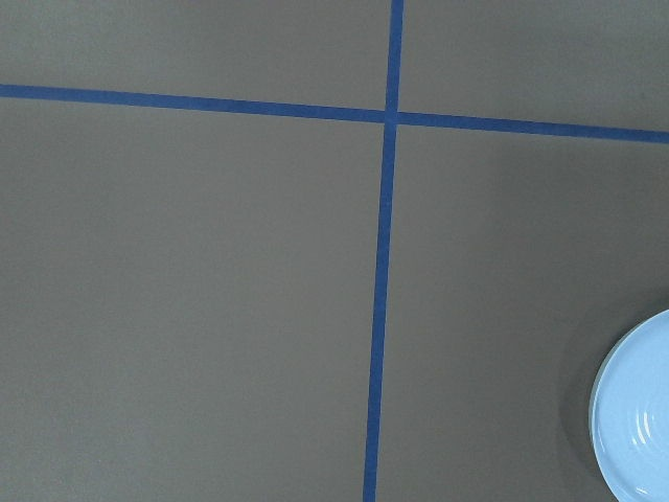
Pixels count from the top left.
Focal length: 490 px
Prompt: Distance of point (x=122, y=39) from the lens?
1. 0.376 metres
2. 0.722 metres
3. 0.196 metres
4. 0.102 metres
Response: 1. 0.376 metres

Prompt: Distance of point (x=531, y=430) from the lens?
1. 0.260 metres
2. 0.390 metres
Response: 2. 0.390 metres

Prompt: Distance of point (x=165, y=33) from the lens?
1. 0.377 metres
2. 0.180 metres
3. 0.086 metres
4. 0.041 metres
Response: 1. 0.377 metres

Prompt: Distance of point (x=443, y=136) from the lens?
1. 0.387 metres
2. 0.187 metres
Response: 1. 0.387 metres

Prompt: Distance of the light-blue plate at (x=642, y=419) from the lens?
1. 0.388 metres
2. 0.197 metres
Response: 1. 0.388 metres

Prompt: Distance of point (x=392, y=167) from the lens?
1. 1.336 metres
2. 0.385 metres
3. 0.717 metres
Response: 2. 0.385 metres

